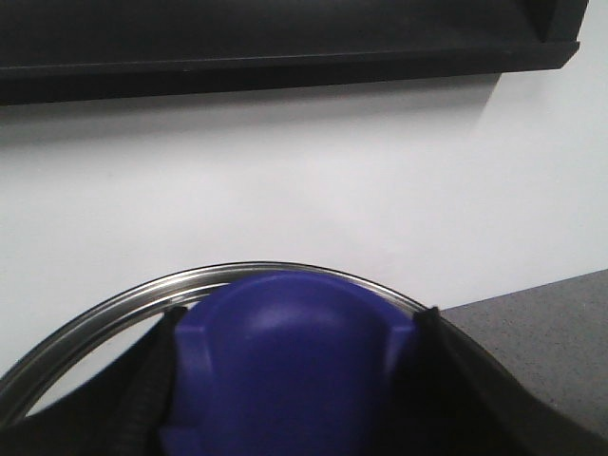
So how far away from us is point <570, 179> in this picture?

I'd say 55.6 centimetres.

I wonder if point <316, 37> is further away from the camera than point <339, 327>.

Yes.

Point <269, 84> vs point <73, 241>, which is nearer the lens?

That would be point <269, 84>.

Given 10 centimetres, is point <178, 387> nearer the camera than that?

Yes.

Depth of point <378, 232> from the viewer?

Close to 48.7 centimetres.

